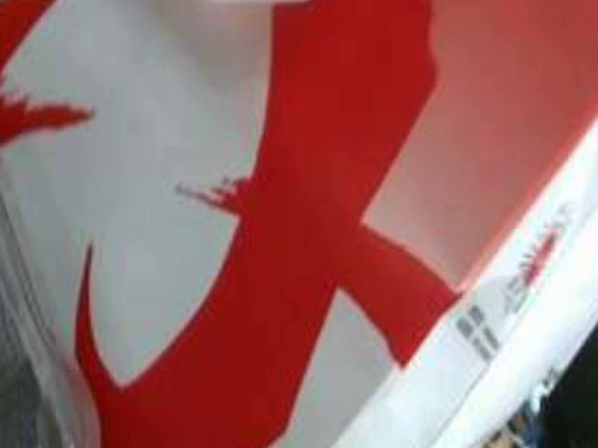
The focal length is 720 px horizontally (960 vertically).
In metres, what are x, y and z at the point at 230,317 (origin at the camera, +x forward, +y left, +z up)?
(0.290, 0.029, -0.029)

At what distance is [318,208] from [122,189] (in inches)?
3.79

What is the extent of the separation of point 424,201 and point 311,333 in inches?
2.22

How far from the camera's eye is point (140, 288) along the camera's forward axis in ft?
1.018

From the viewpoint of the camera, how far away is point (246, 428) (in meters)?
0.279

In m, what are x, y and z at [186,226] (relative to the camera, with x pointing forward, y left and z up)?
(0.303, 0.048, -0.001)

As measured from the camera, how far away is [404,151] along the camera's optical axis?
0.883ft

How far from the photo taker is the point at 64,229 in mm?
338

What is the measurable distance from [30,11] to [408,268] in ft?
0.758

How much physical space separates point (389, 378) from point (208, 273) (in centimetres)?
8.3

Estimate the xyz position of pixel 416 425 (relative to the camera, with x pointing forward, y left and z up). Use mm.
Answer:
(300, -48, -64)

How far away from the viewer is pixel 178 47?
31.5 centimetres

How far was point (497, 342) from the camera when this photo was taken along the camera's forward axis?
12.00 inches

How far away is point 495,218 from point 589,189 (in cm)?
4.5

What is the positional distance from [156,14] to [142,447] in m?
0.144

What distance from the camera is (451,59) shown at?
0.873 feet

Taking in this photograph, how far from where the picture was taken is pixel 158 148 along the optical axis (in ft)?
1.030

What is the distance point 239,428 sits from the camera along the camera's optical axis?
0.918 feet
